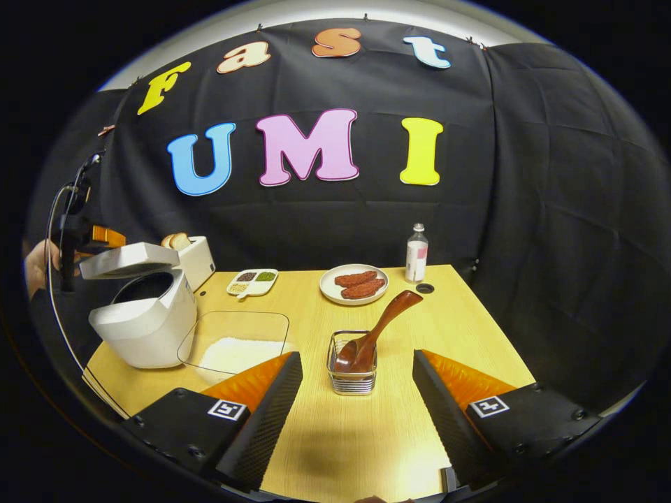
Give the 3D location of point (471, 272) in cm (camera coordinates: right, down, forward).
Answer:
(64.9, 11.4, 93.4)

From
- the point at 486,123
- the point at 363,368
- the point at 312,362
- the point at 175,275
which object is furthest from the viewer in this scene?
the point at 486,123

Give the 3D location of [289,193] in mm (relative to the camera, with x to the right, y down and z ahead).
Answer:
(-169, -240, 784)

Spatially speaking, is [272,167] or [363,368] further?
[272,167]

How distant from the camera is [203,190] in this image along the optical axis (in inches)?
29.71

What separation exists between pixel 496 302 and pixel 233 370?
40.23 inches

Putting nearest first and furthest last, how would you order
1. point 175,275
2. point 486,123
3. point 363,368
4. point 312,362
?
1. point 363,368
2. point 312,362
3. point 175,275
4. point 486,123

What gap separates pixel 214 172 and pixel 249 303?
0.572 m

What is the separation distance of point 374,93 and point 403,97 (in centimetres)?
11.2

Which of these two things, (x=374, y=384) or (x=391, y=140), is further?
(x=391, y=140)

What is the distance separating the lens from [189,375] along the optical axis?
0.331 metres

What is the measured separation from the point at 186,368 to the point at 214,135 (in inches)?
34.30

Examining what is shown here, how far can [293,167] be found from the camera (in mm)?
746

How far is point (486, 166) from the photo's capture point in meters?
0.734

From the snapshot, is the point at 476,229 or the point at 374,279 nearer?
the point at 374,279

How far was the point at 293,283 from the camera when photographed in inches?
27.86

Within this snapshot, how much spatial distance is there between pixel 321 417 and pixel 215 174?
2.967 feet

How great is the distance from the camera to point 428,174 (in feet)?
2.485

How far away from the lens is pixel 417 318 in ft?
1.606

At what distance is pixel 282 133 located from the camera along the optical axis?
0.692 metres

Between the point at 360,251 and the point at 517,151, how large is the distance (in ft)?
2.755

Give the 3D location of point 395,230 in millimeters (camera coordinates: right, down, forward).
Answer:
(232, -95, 844)

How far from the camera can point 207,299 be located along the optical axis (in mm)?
646
